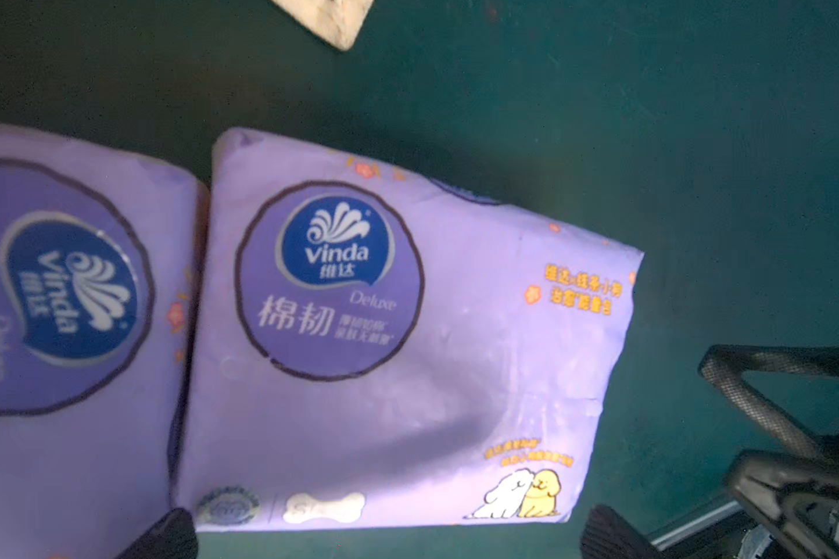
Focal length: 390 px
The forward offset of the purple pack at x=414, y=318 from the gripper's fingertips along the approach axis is 24 millimetres.
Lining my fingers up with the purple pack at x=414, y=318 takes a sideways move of 6 millimetres right.
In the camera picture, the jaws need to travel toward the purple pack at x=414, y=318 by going up.
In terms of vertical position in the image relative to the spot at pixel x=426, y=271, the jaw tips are further down.
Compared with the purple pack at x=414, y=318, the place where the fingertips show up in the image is lower.
